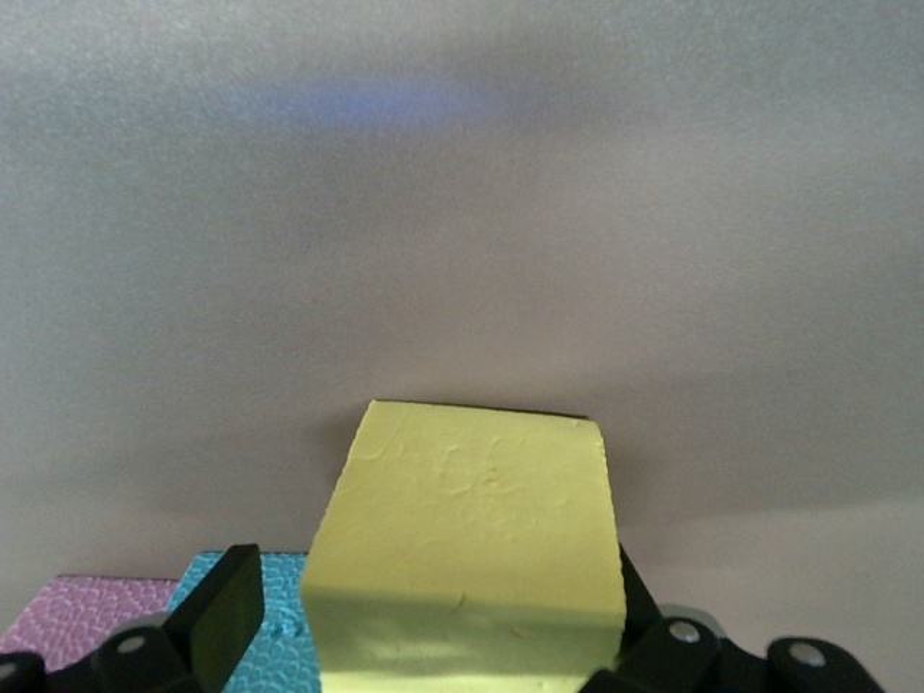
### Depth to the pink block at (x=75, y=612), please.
19.2 cm

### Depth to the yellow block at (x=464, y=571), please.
11.3 cm

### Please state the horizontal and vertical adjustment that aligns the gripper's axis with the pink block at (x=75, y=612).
12.4 cm left and 3.5 cm down

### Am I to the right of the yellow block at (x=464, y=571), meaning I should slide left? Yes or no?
No

